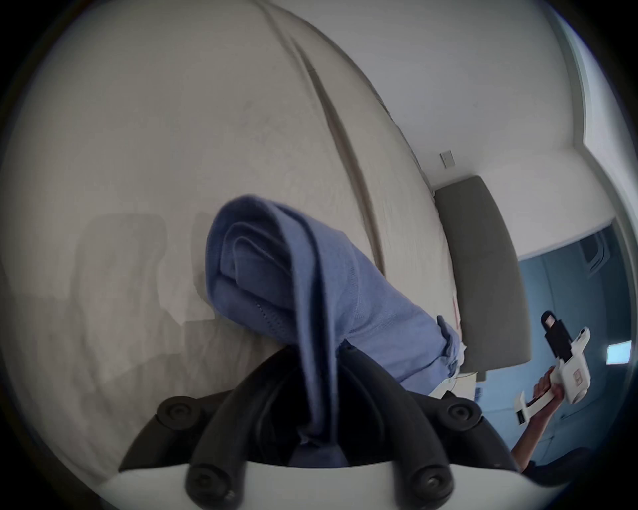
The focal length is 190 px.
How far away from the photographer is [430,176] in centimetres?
139.7

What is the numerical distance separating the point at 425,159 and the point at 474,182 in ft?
1.615

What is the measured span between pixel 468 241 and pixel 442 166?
68.0 cm

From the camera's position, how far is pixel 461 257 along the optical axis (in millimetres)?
1083

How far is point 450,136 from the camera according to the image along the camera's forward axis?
3.310 feet

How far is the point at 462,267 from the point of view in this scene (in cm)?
105.0

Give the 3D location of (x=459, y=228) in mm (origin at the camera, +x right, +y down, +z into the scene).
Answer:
(1057, -206, 1164)

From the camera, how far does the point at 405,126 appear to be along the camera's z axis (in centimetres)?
105.6

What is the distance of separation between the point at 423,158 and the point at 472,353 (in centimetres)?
146.0

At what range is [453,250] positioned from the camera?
1142mm

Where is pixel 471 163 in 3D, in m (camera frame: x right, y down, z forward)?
(1.285, -0.786, 1.130)

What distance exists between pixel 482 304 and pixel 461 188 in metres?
0.987

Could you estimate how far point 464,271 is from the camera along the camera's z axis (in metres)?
1.033

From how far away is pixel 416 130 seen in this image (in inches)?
41.95

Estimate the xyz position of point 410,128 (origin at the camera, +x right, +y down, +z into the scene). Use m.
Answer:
(0.658, -0.923, 1.061)

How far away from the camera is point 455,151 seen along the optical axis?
43.30 inches
